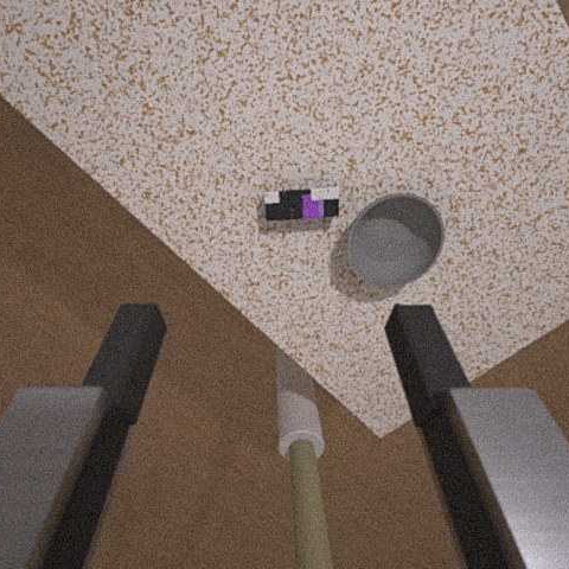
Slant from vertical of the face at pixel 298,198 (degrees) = 90 deg
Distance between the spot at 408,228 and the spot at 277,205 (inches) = 7.8 inches
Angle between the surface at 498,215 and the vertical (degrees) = 90 deg
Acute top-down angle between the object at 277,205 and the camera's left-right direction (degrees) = 3 deg
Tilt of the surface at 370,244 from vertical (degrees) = 90 deg
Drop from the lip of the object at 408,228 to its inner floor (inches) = 1.4 inches
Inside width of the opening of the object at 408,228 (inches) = 5.0 inches
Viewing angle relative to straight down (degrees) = 21 deg
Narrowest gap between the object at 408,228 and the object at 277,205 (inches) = 0.8 inches
